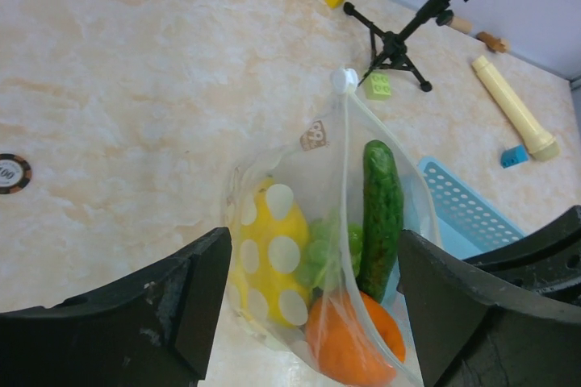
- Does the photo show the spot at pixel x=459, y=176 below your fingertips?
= no
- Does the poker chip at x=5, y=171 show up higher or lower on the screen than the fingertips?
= higher
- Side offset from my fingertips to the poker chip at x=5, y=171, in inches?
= left 11.5
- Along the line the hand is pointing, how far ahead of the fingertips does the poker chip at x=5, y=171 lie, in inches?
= 5.7
